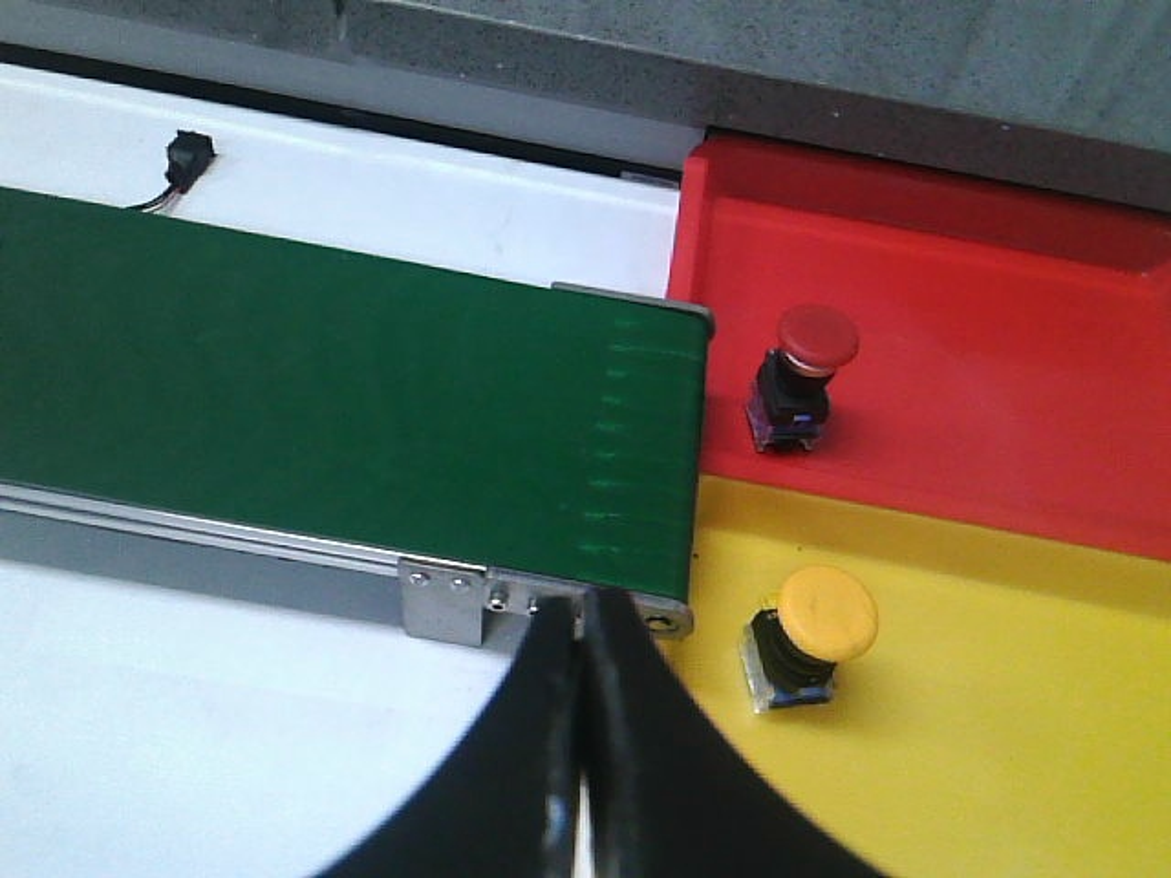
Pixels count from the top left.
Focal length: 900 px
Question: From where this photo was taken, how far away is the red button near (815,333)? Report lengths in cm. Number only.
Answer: 41.1

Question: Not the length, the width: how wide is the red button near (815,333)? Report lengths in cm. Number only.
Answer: 3.6

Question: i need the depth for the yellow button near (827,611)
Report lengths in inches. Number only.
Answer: 13.2

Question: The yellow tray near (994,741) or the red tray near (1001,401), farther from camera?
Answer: red tray

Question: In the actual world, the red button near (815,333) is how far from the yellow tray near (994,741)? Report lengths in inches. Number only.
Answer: 7.5

